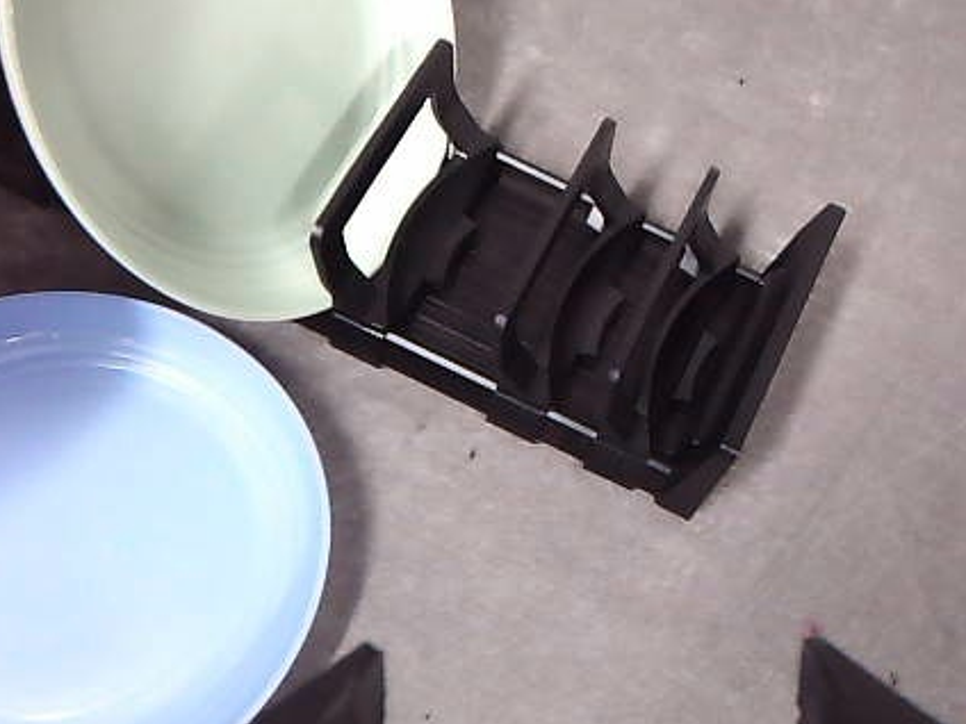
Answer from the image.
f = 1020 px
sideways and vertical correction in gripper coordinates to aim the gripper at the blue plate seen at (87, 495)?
0.192 m left, 0.094 m down

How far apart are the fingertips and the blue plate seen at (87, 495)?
0.332 m

